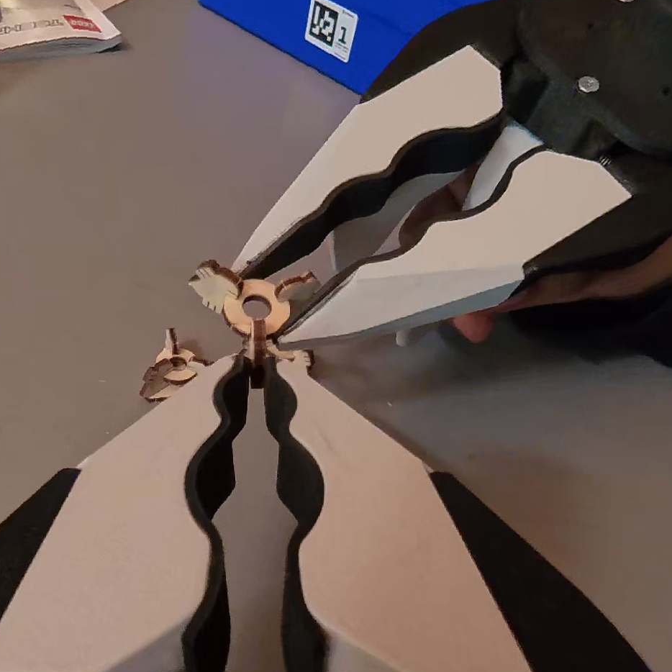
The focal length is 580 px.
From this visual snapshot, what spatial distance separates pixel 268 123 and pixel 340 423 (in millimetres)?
331

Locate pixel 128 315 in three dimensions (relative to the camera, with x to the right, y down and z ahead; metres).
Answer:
(-0.094, -0.007, 0.252)

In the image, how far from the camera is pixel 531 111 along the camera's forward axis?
0.651 ft

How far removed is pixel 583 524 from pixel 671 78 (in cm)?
15.5

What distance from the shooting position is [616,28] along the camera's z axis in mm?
198

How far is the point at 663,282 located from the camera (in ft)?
0.88

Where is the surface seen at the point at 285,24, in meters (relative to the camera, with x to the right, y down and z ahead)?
(-0.042, -0.223, 0.462)

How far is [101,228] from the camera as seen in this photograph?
0.943 feet

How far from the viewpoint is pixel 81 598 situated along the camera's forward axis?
66 mm

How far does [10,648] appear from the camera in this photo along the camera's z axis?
0.06m

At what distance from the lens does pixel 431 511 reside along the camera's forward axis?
87mm

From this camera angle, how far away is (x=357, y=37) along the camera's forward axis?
43.4 centimetres

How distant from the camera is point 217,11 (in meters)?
0.49

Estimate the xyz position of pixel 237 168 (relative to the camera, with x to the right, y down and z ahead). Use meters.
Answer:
(-0.062, -0.095, 0.353)
